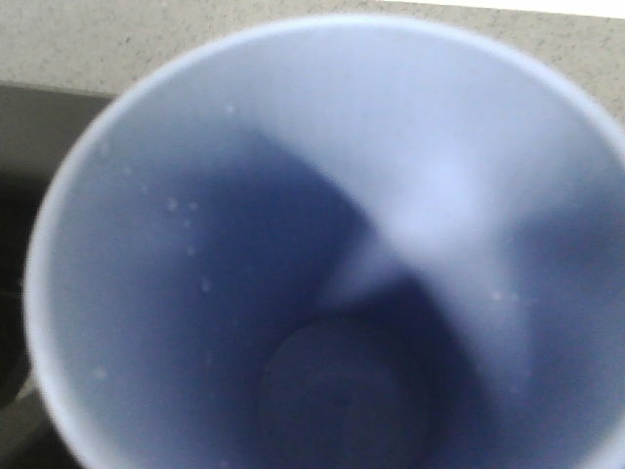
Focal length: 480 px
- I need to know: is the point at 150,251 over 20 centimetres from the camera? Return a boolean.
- false
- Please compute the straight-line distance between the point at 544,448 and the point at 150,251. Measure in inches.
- 3.0 inches
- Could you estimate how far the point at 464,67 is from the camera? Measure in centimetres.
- 8.4 centimetres
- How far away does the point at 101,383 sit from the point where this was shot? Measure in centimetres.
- 6.5 centimetres
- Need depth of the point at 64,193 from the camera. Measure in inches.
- 2.8 inches
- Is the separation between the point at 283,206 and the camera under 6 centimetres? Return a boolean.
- false
